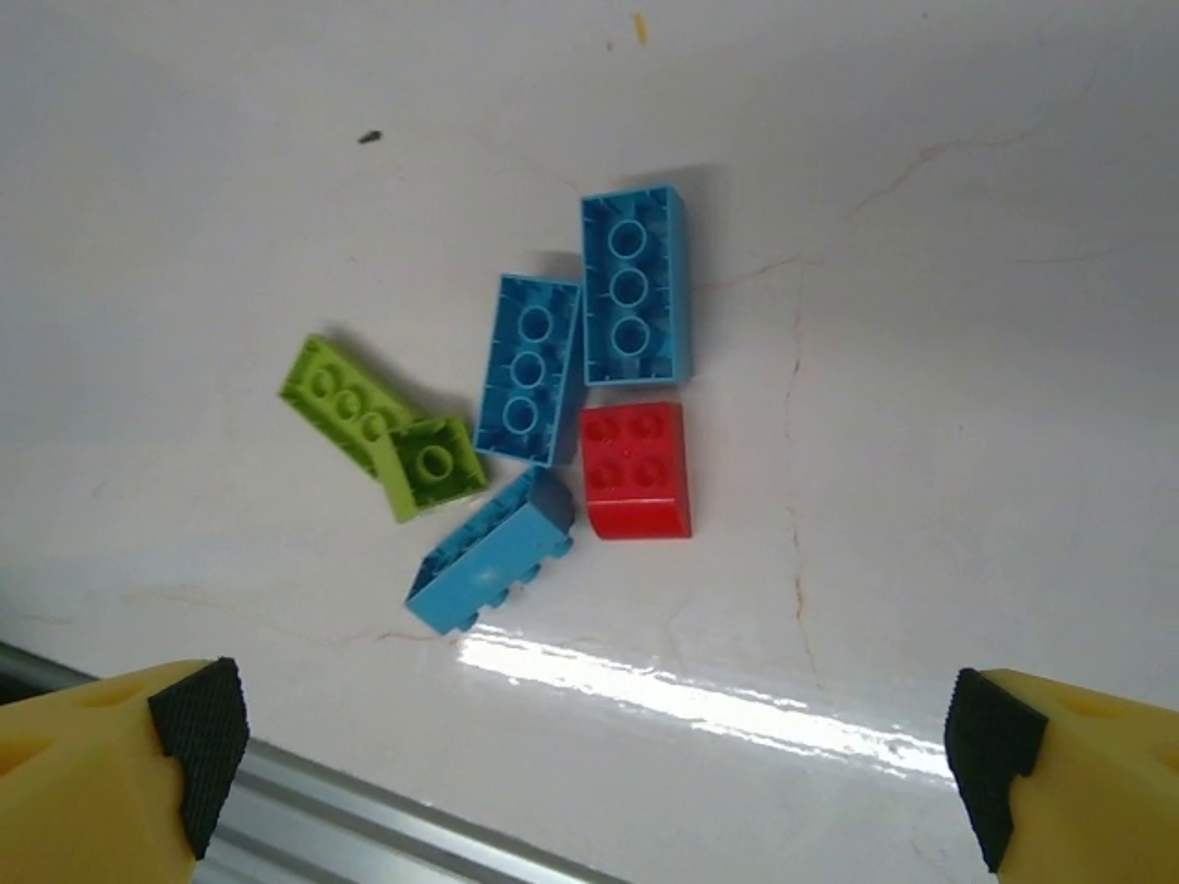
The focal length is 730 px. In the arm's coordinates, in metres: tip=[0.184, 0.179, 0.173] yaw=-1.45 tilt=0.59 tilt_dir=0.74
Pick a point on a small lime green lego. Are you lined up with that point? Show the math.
Small lime green lego: pixel (354, 409)
Where the gripper would land: (768, 546)
Error right in the picture ≈ -0.166 m
Error up in the picture ≈ 0.048 m
Picture right, in the arm's axes = (cos(yaw), sin(yaw)) = (cos(-1.45), sin(-1.45)) = (0.121, -0.993)
Picture up, in the arm's axes = (-sin(yaw), cos(yaw)) = (0.993, 0.121)
Move = error right * picture right + error up * picture up = -0.166 * (0.121, -0.993) + 0.048 * (0.993, 0.121) = (0.028, 0.171) m
Target = tip + move = (0.184, 0.179) + (0.028, 0.171) = (0.212, 0.350) m
Length of the move = sqrt(0.028^2 + 0.171^2) = 0.173 m
Lined up (within 0.02 m)? 0.173 >= 0.02, so no
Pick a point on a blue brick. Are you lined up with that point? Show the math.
Blue brick: pixel (535, 387)
Where the gripper would land: (768, 546)
Error right in the picture ≈ -0.077 m
Error up in the picture ≈ 0.054 m
Picture right, in the arm's axes = (cos(yaw), sin(yaw)) = (cos(-1.45), sin(-1.45)) = (0.121, -0.993)
Picture up, in the arm's axes = (-sin(yaw), cos(yaw)) = (0.993, 0.121)
Move = error right * picture right + error up * picture up = -0.077 * (0.121, -0.993) + 0.054 * (0.993, 0.121) = (0.044, 0.083) m
Target = tip + move = (0.184, 0.179) + (0.044, 0.083) = (0.228, 0.262) m
Length of the move = sqrt(0.044^2 + 0.083^2) = 0.094 m
Lined up (within 0.02 m)? 0.094 >= 0.02, so no
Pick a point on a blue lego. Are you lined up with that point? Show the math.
Blue lego: pixel (632, 229)
Where the gripper would land: (768, 546)
Error right in the picture ≈ -0.042 m
Error up in the picture ≈ 0.106 m
Picture right, in the arm's axes = (cos(yaw), sin(yaw)) = (cos(-1.45), sin(-1.45)) = (0.121, -0.993)
Picture up, in the arm's axes = (-sin(yaw), cos(yaw)) = (0.993, 0.121)
Move = error right * picture right + error up * picture up = -0.042 * (0.121, -0.993) + 0.106 * (0.993, 0.121) = (0.100, 0.055) m
Target = tip + move = (0.184, 0.179) + (0.100, 0.055) = (0.284, 0.234) m
Length of the move = sqrt(0.100^2 + 0.055^2) = 0.114 m
Lined up (within 0.02 m)? 0.114 >= 0.02, so no
